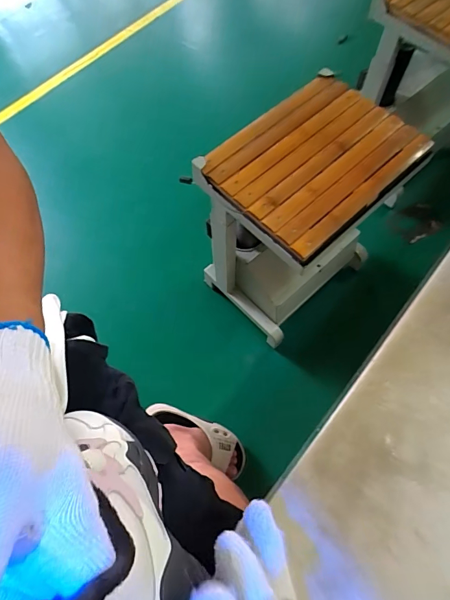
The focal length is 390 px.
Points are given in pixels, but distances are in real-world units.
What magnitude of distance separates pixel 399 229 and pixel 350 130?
1.851 ft

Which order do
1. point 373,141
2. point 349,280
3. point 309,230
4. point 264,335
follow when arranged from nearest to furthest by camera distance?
point 309,230 < point 373,141 < point 264,335 < point 349,280

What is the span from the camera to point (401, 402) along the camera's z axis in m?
0.30

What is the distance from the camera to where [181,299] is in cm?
144.9

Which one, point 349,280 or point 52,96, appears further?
point 52,96

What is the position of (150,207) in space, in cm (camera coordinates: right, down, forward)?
(-36.8, -46.1, 195.3)

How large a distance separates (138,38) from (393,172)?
164.0 centimetres

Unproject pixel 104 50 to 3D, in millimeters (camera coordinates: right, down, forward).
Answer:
(-544, -1121, 1772)

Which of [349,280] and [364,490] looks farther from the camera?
[349,280]

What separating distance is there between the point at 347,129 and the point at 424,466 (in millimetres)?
684

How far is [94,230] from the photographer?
6.304 ft

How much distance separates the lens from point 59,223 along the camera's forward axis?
6.236 ft

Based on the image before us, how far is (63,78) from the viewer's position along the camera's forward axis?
5.805 ft

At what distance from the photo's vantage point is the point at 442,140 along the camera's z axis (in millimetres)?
1314

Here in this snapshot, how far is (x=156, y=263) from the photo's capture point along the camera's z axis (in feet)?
6.16

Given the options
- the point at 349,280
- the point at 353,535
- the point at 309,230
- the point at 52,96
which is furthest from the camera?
the point at 52,96

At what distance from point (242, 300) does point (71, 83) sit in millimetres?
1496

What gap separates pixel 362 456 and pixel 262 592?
0.12m

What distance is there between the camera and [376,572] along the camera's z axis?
0.25 m

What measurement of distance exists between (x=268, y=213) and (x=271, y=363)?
0.47m

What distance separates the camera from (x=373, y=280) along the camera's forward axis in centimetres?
122.8

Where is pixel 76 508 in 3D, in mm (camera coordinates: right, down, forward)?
(-65, 92, 174)
